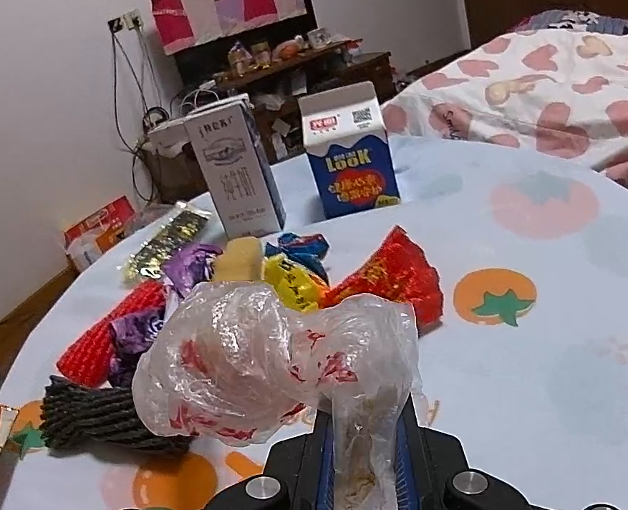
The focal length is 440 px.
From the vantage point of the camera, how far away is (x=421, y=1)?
3.28 metres

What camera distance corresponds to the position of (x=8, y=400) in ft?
1.01

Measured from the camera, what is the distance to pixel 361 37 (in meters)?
2.95

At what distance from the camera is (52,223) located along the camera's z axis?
1.86 meters

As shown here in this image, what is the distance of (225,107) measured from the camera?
1.181ft

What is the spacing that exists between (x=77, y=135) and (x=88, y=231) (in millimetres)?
479

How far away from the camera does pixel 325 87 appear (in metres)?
2.25

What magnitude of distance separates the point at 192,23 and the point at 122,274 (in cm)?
195.7

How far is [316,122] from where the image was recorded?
390 mm

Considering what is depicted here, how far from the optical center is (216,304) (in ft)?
0.43

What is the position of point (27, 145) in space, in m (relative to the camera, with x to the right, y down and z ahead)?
(-1.324, -0.523, 1.685)

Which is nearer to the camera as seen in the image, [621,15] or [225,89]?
[225,89]

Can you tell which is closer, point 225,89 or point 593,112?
point 593,112

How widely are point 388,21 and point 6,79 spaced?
269.8cm

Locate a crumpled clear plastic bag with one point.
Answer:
(278, 372)

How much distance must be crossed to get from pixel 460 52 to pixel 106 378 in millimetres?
4457

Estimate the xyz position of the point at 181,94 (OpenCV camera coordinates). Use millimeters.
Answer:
(-689, -825, 2107)

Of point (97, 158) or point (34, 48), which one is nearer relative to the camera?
point (34, 48)
